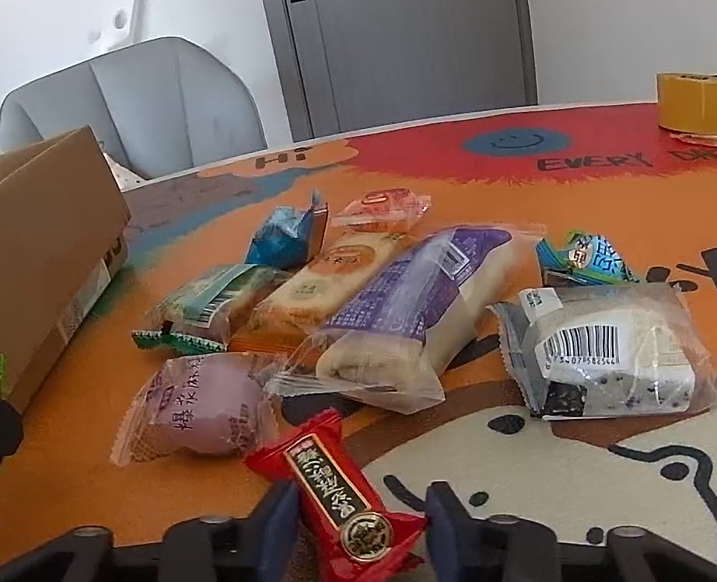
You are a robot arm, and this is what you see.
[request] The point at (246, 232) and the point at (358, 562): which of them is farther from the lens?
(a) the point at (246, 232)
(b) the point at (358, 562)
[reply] a
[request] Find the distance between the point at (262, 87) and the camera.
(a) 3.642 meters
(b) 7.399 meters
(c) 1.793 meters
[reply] c
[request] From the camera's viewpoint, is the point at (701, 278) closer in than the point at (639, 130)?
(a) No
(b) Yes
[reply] b
